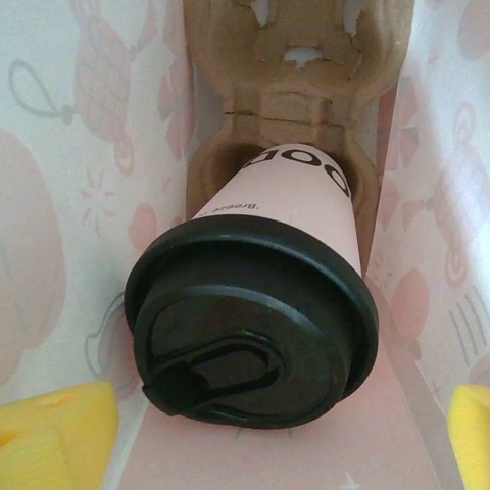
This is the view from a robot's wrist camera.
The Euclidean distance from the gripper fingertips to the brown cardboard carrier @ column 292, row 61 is 20.2 cm.
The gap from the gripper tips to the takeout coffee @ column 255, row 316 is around 3.0 cm.
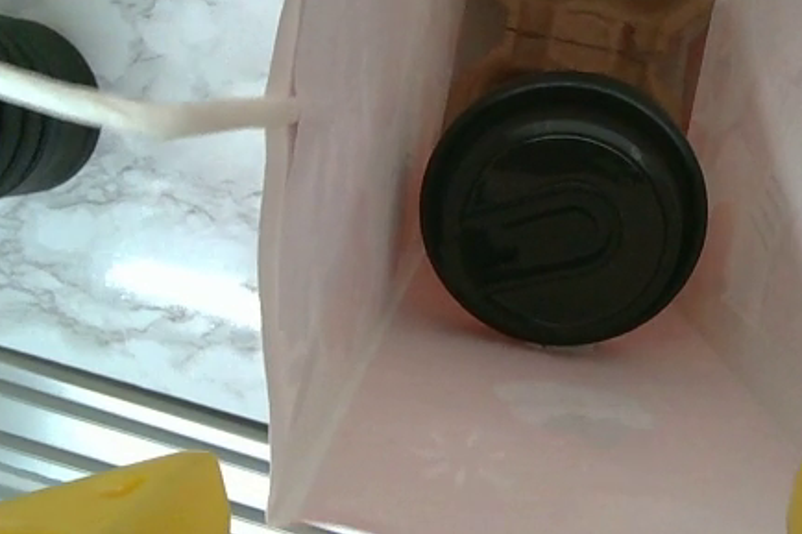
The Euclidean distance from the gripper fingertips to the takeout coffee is 12.9 cm.
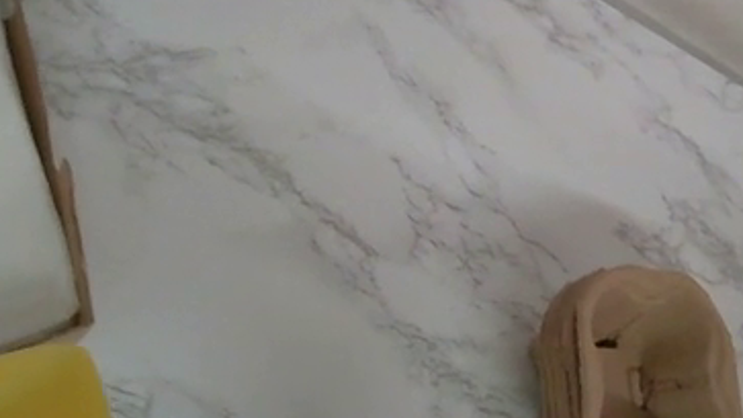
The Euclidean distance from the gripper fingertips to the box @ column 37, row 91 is 28.6 cm.
